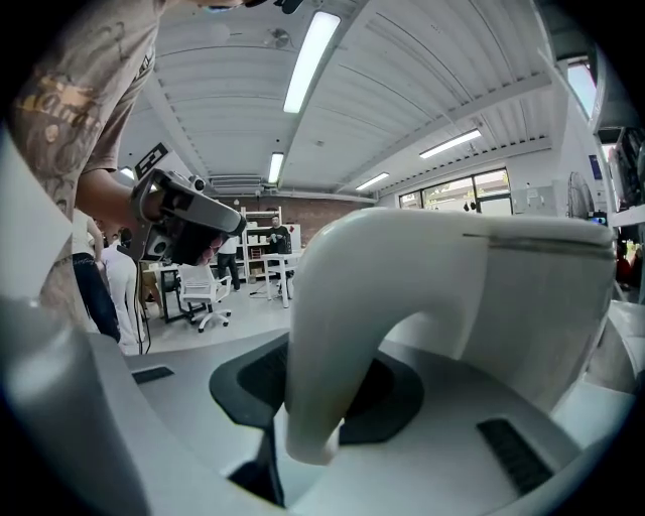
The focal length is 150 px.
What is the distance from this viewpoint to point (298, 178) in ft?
13.778

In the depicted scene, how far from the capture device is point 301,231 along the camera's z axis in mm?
4962

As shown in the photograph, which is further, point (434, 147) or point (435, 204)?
point (435, 204)

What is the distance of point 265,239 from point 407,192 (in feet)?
15.299

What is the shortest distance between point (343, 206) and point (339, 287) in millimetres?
5639

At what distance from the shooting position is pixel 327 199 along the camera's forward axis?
5169 millimetres

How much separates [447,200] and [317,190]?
4.017m

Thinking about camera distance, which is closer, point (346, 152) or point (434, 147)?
point (434, 147)

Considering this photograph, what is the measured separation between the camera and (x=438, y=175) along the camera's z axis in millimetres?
3305

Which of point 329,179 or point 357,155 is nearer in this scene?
point 357,155

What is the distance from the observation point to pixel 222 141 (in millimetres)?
2067

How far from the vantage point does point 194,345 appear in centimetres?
110.1

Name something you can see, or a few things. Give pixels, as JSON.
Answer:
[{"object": "handle", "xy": [333, 334]}]

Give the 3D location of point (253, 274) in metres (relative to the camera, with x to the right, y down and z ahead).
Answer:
(-1.900, 0.529, 3.943)

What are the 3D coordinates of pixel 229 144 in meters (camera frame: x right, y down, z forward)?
(-1.744, -2.071, 2.201)

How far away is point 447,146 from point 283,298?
3693mm

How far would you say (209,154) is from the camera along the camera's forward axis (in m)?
2.326

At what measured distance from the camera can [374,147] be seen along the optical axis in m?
2.705
